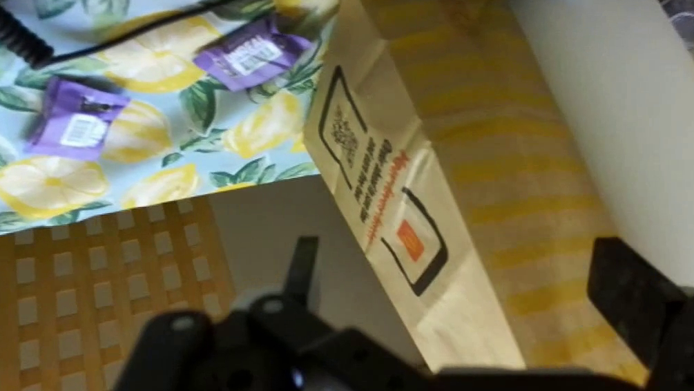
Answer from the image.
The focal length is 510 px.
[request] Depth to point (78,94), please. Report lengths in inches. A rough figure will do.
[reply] Looks like 13 in.
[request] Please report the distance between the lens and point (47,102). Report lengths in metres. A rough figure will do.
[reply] About 0.32 m.
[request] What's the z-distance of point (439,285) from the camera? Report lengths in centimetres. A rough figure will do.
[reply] Roughly 32 cm.
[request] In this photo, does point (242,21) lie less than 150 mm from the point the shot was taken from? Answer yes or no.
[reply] no
